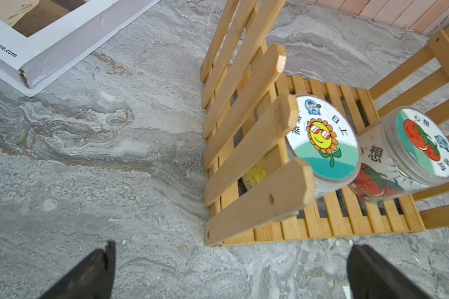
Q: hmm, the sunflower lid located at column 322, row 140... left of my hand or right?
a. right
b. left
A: a.
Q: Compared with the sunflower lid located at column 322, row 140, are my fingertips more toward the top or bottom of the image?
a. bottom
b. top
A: a.
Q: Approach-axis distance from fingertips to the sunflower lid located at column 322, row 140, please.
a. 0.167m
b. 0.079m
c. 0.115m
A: c.
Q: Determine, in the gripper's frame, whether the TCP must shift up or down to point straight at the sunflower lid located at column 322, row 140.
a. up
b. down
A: b.
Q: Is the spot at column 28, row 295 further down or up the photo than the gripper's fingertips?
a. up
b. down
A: b.
